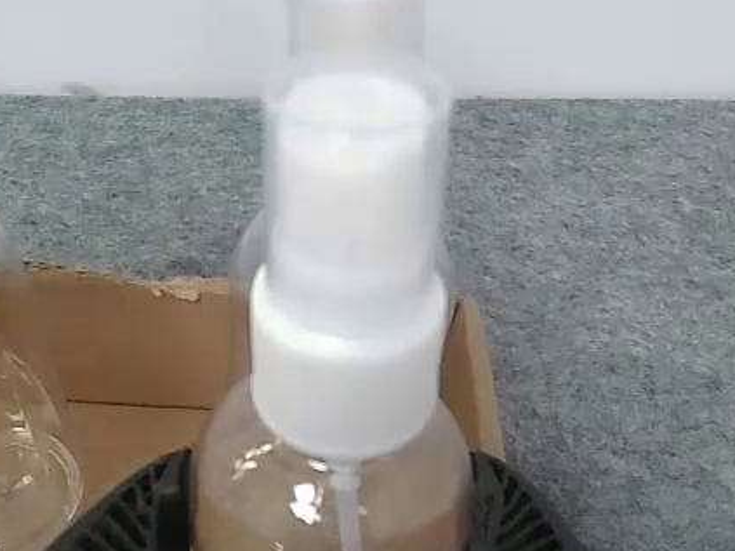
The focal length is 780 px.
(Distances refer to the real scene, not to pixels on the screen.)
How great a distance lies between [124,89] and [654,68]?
0.228 metres

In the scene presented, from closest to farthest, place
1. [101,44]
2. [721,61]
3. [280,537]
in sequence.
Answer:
[280,537]
[101,44]
[721,61]

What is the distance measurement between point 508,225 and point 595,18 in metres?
0.106

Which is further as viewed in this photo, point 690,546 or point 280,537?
point 690,546

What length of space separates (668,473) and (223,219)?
167 millimetres

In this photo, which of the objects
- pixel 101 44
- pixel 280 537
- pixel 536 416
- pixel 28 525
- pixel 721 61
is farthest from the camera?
pixel 721 61

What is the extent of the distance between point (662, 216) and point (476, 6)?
0.112 metres

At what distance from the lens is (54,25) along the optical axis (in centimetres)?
30.3

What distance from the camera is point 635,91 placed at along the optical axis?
1.192ft

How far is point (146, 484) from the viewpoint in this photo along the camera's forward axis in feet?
0.367

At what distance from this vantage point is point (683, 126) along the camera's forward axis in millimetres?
342

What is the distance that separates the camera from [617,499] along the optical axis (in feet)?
0.707

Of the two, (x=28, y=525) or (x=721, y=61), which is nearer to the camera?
(x=28, y=525)

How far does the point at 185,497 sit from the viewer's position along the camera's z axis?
0.111 metres

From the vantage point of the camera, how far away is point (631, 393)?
24.2cm

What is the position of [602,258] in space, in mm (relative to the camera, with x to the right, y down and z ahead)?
(83, -6, 285)

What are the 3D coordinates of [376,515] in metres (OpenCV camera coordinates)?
(0.001, 0.031, 0.100)

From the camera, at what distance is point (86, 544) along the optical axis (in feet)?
0.316

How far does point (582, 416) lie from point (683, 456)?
29 millimetres

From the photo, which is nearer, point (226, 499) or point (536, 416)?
point (226, 499)

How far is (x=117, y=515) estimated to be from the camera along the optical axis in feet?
0.339

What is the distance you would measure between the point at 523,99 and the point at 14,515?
258mm

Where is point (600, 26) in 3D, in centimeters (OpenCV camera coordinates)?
(9.7, -10.3, 34.1)
